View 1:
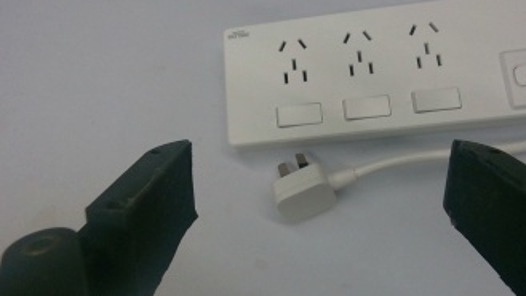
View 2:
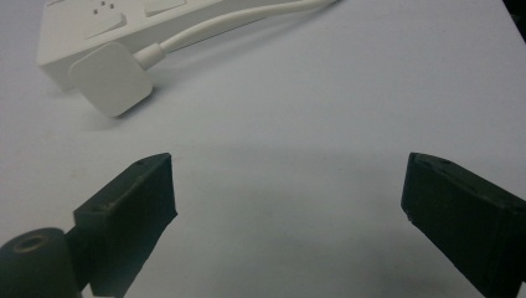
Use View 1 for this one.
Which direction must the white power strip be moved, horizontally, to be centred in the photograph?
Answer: left
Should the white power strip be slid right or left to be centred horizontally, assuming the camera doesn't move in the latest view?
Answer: right
